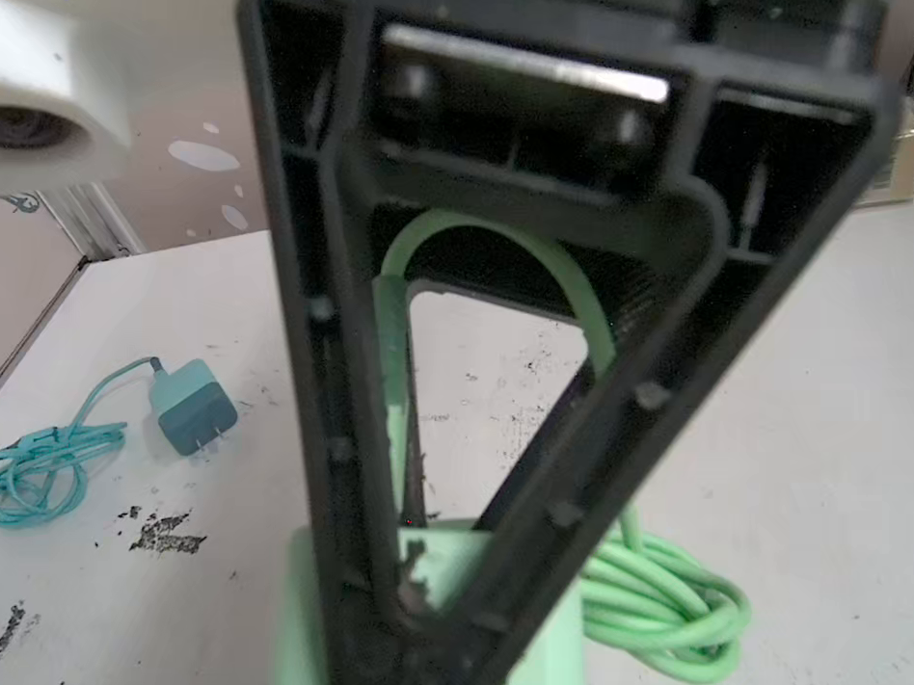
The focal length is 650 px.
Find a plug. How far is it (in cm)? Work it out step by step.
Pixel: (191, 404)
Endpoints: (168, 372), (211, 440)
Size in pixels = √((211 − 168)² + (440 − 372)²) = 80 px
Physical size ≈ 5.1 cm
Depth = focal length × physical size ÷ size in pixels = 650 × 5.1 ÷ 80 = 41.4 cm
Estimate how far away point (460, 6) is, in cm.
6.4
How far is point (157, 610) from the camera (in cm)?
33.2
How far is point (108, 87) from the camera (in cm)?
10.8
